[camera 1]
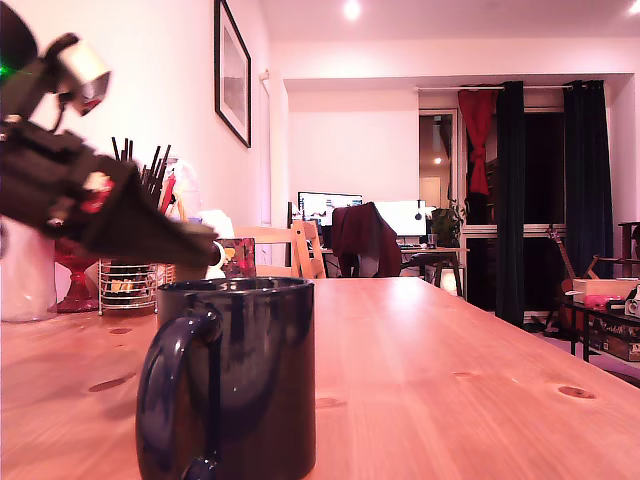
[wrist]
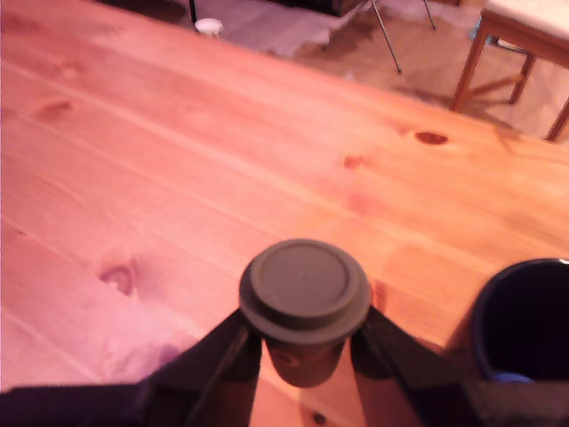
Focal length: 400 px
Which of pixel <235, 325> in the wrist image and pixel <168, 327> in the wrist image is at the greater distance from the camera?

Pixel <168, 327> in the wrist image.

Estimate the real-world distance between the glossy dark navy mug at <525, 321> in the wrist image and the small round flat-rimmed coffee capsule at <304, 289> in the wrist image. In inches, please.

5.2 in.

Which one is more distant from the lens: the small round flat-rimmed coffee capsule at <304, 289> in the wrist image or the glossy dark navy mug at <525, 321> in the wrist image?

The glossy dark navy mug.

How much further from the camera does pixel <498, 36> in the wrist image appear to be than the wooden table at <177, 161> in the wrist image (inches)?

37.5 in.

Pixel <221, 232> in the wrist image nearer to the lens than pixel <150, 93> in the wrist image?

Yes.

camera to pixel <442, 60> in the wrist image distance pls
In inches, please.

80.4 in.

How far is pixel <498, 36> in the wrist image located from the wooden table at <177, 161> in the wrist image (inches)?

52.7 in.

